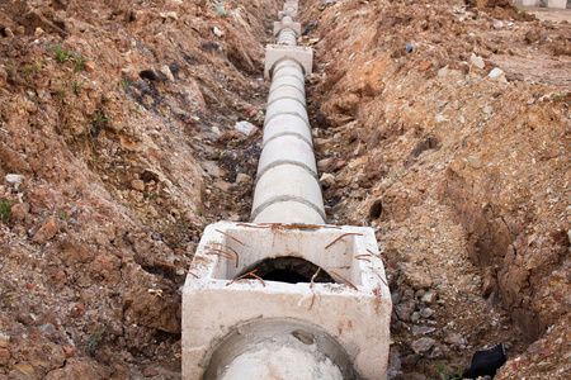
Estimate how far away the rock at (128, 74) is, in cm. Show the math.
Endpoints: (121, 73), (138, 73)
Actual size ≈ 25.2 cm
Size in pixels = 138 - 121 = 17 px
Focal length ≈ 460 px
Depth = focal length · actual size / size in pixels = 460 · 25.2 / 17 = 681.9 cm
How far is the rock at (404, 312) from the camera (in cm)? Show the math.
Endpoints: (393, 310), (414, 310)
Actual size ≈ 19.3 cm
Size in pixels = 414 - 393 = 21 px
Depth = focal length · actual size / size in pixels = 460 · 19.3 / 21 = 422.8 cm
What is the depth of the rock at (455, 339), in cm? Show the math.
Endpoints: (444, 339), (465, 340)
Actual size ≈ 17.5 cm
Size in pixels = √((465 - 444)² + (340 - 339)²) = 21 px
Depth = focal length · actual size / size in pixels = 460 · 17.5 / 21 = 383.3 cm
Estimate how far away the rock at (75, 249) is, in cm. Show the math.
Endpoints: (60, 241), (93, 258)
Actual size ≈ 30.2 cm
Size in pixels = √((93 - 60)² + (258 - 241)²) = 37 px
Depth = focal length · actual size / size in pixels = 460 · 30.2 / 37 = 375.5 cm
